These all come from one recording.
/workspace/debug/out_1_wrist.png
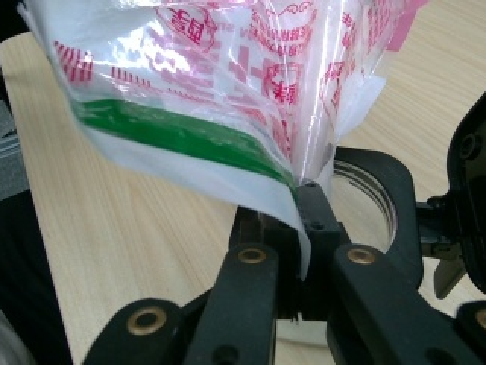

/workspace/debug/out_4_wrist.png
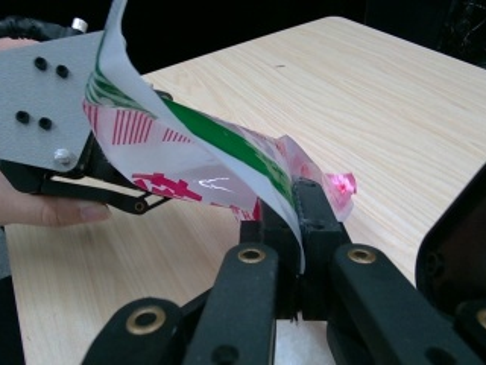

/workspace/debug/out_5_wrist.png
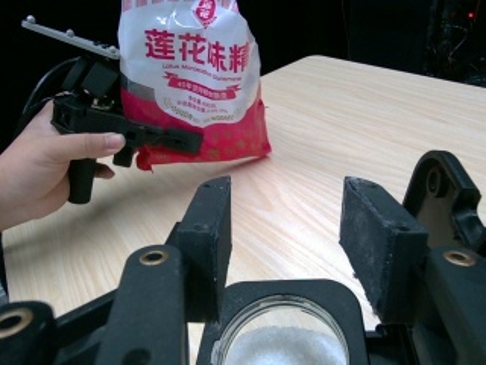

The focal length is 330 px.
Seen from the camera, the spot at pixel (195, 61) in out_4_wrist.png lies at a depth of 52.3 centimetres.
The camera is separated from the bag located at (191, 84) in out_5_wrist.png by 30.5 centimetres.
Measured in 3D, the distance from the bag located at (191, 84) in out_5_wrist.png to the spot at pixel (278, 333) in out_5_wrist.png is 22.9 centimetres.
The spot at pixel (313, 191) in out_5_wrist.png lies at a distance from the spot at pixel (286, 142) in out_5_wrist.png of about 10.6 centimetres.
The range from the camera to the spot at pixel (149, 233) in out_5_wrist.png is 34.2 centimetres.
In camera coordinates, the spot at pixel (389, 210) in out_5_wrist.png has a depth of 7.7 centimetres.
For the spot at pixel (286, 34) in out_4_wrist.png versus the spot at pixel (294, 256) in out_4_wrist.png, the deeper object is the spot at pixel (286, 34) in out_4_wrist.png.
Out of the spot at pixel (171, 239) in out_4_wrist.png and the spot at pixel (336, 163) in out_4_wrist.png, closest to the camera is the spot at pixel (171, 239) in out_4_wrist.png.
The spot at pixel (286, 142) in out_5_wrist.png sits 42.7 centimetres from the camera.
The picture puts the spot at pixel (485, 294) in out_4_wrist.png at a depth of 10.3 centimetres.
